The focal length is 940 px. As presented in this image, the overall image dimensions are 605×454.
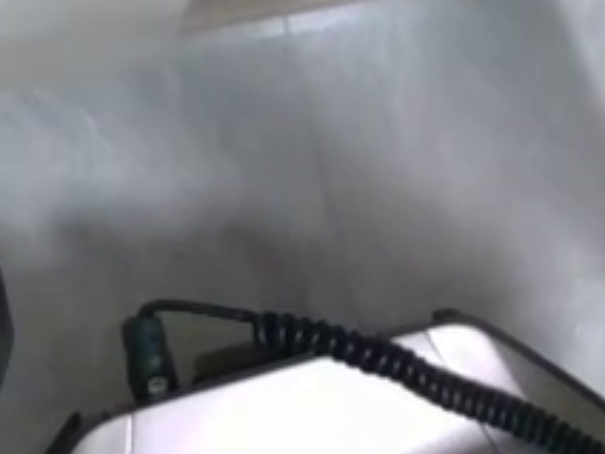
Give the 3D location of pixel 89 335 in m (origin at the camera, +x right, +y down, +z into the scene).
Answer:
(-0.168, 0.086, 0.723)

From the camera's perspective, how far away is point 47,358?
71.3cm

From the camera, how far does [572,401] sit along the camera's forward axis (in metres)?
0.561

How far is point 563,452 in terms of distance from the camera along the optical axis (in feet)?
1.768

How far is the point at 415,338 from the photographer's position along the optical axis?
534 millimetres

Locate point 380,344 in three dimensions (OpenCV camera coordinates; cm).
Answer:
(4.3, 6.6, 51.3)

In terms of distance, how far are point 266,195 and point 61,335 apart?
200 millimetres

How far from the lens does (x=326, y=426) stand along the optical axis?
510mm

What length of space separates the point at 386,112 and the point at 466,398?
341mm

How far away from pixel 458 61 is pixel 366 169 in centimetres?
12.8

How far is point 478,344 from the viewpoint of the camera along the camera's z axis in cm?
54.7

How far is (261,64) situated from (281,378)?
349 mm

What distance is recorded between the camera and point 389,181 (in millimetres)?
799

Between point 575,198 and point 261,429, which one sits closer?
point 261,429

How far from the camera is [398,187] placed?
80.1cm

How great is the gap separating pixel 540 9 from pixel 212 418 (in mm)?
528

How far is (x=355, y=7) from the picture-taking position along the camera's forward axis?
809 mm

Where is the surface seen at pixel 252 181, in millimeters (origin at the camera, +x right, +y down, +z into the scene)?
(-42, -36, 768)

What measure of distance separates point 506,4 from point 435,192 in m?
0.181
